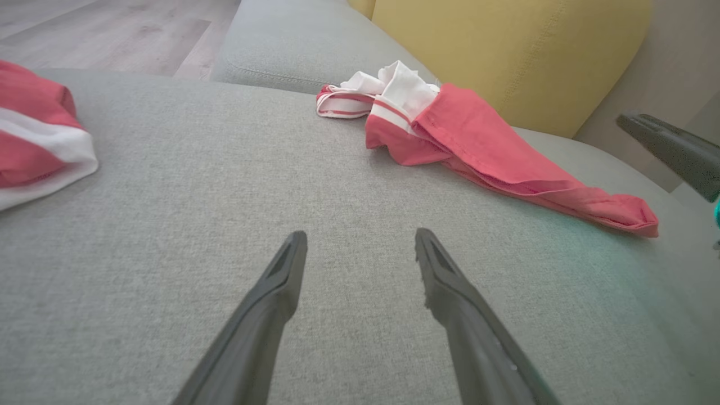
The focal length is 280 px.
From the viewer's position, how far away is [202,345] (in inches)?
5.12

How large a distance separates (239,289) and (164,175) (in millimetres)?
109

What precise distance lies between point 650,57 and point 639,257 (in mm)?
624

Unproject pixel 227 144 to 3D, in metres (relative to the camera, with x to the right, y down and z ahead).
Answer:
(-0.113, -0.060, 0.235)

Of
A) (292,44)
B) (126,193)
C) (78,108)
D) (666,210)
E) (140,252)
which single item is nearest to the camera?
(140,252)

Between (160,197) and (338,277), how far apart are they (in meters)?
0.13

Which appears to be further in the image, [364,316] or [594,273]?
[594,273]

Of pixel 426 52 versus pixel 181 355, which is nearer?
pixel 181 355

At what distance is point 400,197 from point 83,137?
22.9 centimetres

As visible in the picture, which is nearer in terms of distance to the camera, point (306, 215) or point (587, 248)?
point (306, 215)

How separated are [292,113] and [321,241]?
0.19 m

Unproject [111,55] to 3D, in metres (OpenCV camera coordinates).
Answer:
(-1.077, -0.691, 1.131)

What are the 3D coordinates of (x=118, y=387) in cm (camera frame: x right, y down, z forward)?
(-10.3, 7.4, 11.2)

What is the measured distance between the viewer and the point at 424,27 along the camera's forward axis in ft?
2.96

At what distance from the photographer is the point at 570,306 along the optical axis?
7.94 inches

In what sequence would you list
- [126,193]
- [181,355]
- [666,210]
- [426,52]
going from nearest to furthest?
1. [181,355]
2. [126,193]
3. [666,210]
4. [426,52]

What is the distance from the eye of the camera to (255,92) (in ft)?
1.13

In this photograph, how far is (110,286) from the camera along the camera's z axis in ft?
0.45

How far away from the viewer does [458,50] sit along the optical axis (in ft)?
2.40

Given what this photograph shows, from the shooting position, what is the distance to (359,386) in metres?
0.14

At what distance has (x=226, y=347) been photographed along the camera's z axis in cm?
6.1

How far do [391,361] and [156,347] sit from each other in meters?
0.12

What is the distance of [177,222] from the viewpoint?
0.17m
